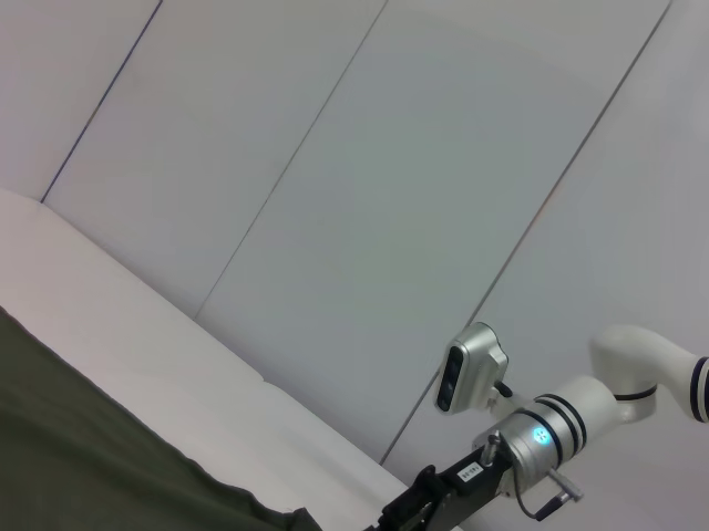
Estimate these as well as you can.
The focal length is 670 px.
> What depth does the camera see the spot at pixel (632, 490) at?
82.4 cm.
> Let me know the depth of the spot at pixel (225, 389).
81.4 cm.
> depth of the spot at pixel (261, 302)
102.4 cm.
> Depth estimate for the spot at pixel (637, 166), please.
87.6 cm.
